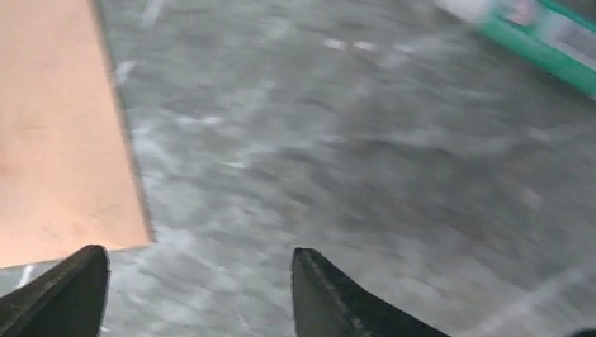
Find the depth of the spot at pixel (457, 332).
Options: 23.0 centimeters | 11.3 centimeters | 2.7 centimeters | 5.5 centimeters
23.0 centimeters
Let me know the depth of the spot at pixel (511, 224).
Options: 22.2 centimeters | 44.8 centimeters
22.2 centimeters
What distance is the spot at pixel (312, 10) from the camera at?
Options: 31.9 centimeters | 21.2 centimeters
21.2 centimeters
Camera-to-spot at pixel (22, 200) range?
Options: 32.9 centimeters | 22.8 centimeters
22.8 centimeters
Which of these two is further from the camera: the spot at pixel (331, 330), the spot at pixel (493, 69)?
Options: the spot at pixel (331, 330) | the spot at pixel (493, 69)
the spot at pixel (493, 69)
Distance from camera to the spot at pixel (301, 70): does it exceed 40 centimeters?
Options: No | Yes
No
